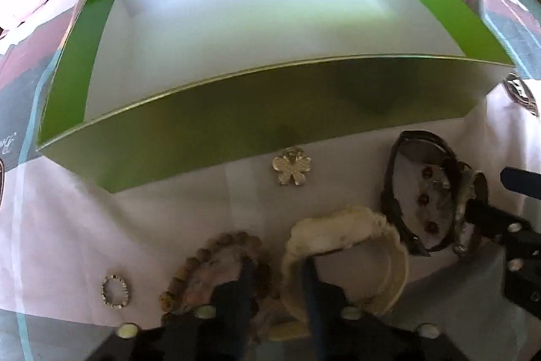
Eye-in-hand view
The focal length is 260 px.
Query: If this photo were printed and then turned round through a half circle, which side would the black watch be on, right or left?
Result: left
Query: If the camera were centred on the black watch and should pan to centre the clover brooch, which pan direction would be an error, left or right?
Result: right
